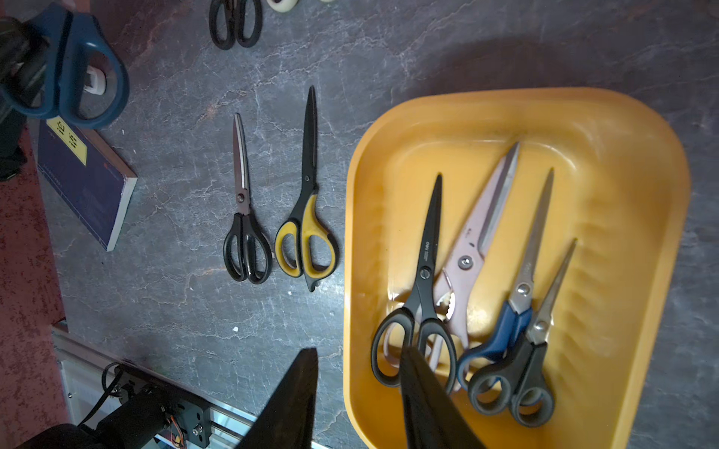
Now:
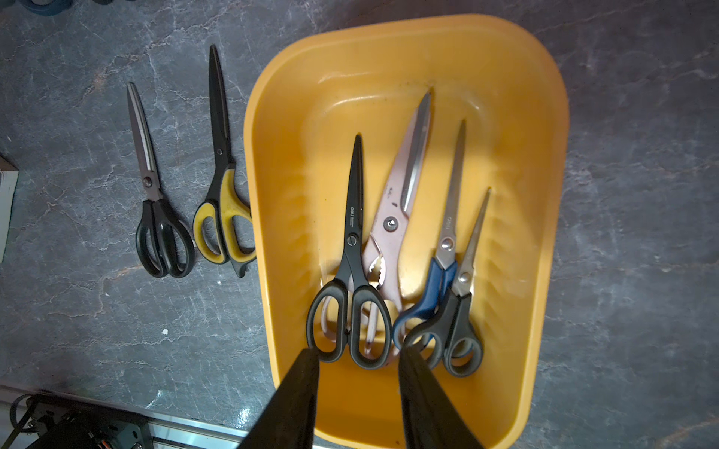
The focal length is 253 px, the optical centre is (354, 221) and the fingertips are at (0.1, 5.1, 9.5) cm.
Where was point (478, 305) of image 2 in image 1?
[552, 356]
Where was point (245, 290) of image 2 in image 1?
[312, 303]
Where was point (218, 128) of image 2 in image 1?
[308, 158]
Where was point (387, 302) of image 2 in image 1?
[453, 337]
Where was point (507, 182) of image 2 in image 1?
[599, 237]
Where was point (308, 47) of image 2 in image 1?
[412, 108]
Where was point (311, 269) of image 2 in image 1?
[379, 294]
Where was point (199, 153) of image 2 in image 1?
[287, 177]
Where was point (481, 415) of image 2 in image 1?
out of view
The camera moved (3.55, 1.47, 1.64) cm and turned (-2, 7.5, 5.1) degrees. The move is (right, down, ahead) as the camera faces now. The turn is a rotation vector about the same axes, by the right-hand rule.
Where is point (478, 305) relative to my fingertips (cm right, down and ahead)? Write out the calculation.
Same point in image 1: (552, 356)
Lens distortion: small
Corrected for the turn = (552, 356) rotated by (2, -7.5, -5.1) degrees = (510, 319)
Parallax in x = 510 - 478 = 32 px
Pixels from centre = 510 - 354 = 156 px
Depth = (focal length · move right - pixels from centre · move ahead) / parallax = (253 · 3.55 - 156 · 1.64) / 32 = (898.15 - 255.84) / 32 = 642.31 / 32 = 20.1 cm
Right of the camera ≈ 9.8 cm
Down from the camera ≈ 6.2 cm
Offset = (right, down, depth) - fingertips = (9.8, 6.2, 20.1) - (0.1, 5.1, 9.5) = (9.7, 1.1, 10.6) cm
Between the fingers? no
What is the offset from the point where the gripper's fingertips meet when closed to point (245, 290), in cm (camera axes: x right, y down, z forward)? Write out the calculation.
Same point in image 1: (312, 303)
Lens distortion: small
Corrected for the turn = (312, 303) rotated by (2, -7.5, -5.1) degrees = (285, 301)
Parallax in x = 285 - 245 = 40 px
Pixels from centre = 285 - 354 = -69 px
Depth = (focal length · move right - pixels from centre · move ahead) / parallax = (253 · 3.55 - (-69) · 1.64) / 40 = (898.15 - (-113.16)) / 40 = 1011.31 / 40 = 25.3 cm
Right of the camera ≈ -10.9 cm
Down from the camera ≈ 6.4 cm
Offset = (right, down, depth) - fingertips = (-10.9, 6.4, 25.3) - (0.1, 5.1, 9.5) = (-11.0, 1.3, 15.8) cm
Between the fingers? no
